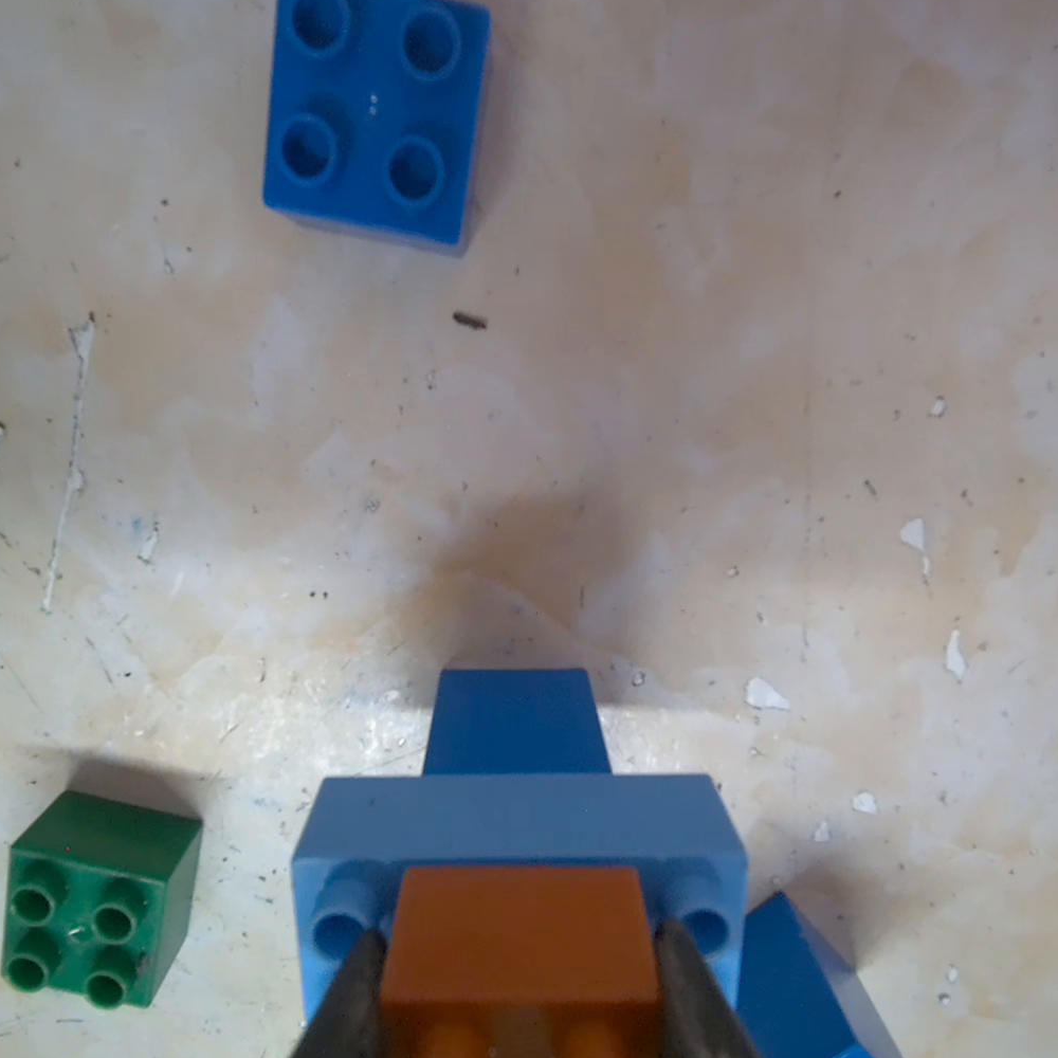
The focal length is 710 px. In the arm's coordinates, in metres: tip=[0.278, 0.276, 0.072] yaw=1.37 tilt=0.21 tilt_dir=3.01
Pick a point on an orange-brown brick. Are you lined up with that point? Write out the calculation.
Orange-brown brick: at (516, 973)
Spot straight below the gripper: (518, 968)
Gap right in the image ≈ 0.001 m
Gap up in the image ≈ 0.011 m
Image right, in the arm's axes = (cos(yaw), sin(yaw)) = (cos(1.37), sin(1.37)) = (0.199, 0.980)
Image up, in the arm's axes = (-sin(yaw), cos(yaw)) = (-0.980, 0.199)
Move = gap right × image right + gap up × image up = 0.001 × (0.199, 0.980) + 0.011 × (-0.980, 0.199) = (-0.011, 0.003) m
New position = tip + move = (0.278, 0.276) + (-0.011, 0.003) = (0.267, 0.279) m
Distance to move = √((-0.011)² + 0.003²) = 0.011 m
Lined up (within 0.02 m)? 0.011 < 0.02, so yes
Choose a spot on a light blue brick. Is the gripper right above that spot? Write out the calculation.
Light blue brick: at (511, 833)
Spot straight below the gripper: (518, 968)
Gap right in the image ≈ -0.001 m
Gap up in the image ≈ 0.013 m
Image right, in the arm's axes = (cos(yaw), sin(yaw)) = (cos(1.37), sin(1.37)) = (0.199, 0.980)
Image up, in the arm's axes = (-sin(yaw), cos(yaw)) = (-0.980, 0.199)
Move = gap right × image right + gap up × image up = -0.001 × (0.199, 0.980) + 0.013 × (-0.980, 0.199) = (-0.013, 0.002) m
New position = tip + move = (0.278, 0.276) + (-0.013, 0.002) = (0.265, 0.278) m
Distance to move = √((-0.013)² + 0.002²) = 0.013 m
Lined up (within 0.02 m)? 0.013 < 0.02, so yes
